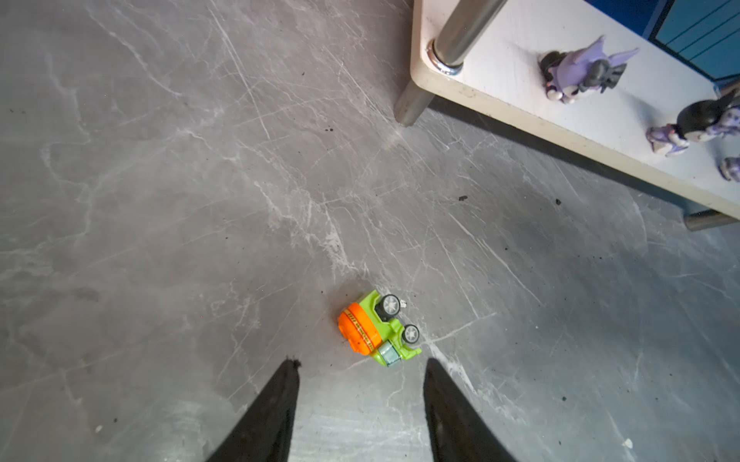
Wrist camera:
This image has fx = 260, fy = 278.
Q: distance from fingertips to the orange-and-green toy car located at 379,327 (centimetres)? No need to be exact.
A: 7 cm
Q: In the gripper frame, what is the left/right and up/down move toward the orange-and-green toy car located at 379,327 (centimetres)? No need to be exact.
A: right by 1 cm; down by 4 cm
